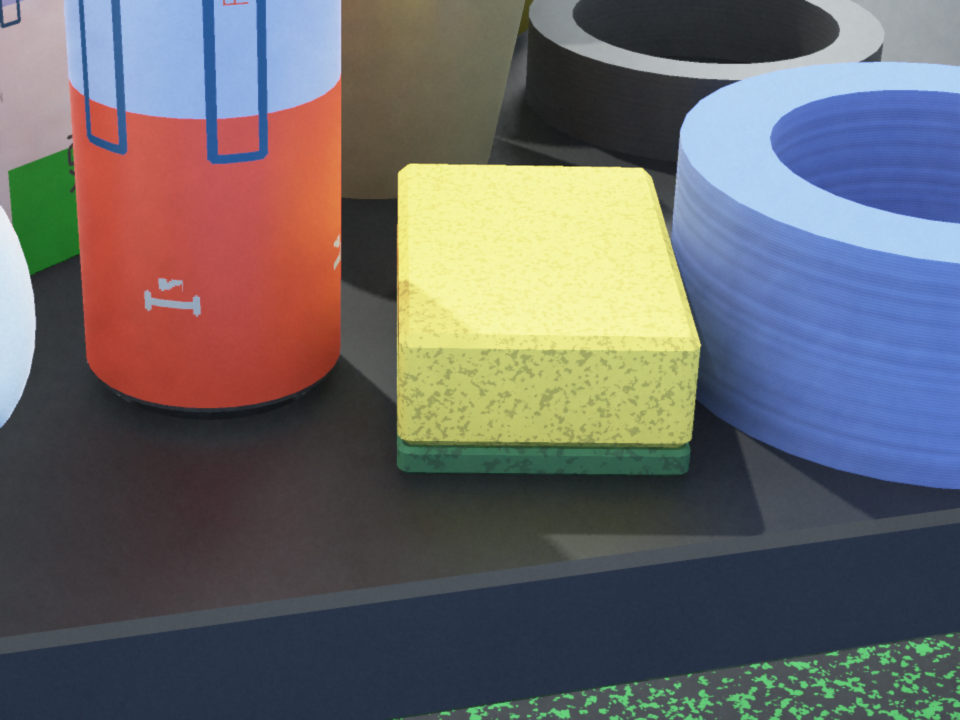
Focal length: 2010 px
Q: Is the separation between the sponge @ (540, 324) and the camera under 0.2 m? Answer in JSON.
A: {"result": false}
Q: Is the spot at pixel (347, 326) at a shallower depth than the spot at pixel (418, 344)? Answer in JSON.
A: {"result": false}
Q: For my depth test, please say which of the spot at pixel (886, 32) and the spot at pixel (284, 483) is the farther object. Answer in JSON.
A: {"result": "spot at pixel (886, 32)"}
